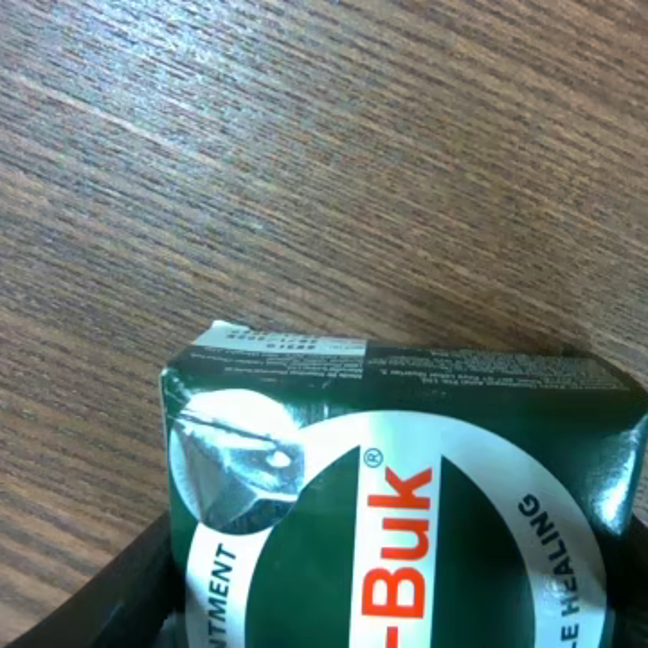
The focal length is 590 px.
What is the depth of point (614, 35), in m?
0.088
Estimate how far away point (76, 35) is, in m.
0.087
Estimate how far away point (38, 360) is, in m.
0.095
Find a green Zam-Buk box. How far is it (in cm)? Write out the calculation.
Pixel: (404, 479)
Edge pixels: (171, 485), (636, 485)
Apparent span = 636 - 171 = 465 px
Real span: about 5.5 cm
Distance = focal length * real span / apparent span = 590 * 5.5 / 465 = 7.0 cm
